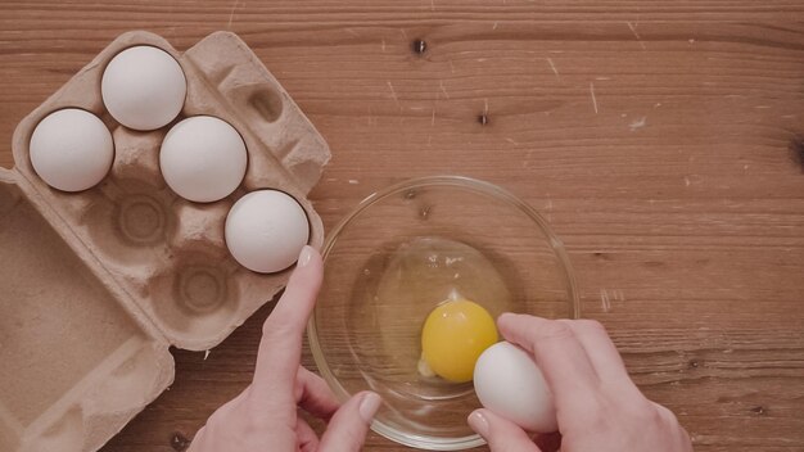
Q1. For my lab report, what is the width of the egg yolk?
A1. 1.7 inches

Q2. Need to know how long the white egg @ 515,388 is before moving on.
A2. 2.0 inches

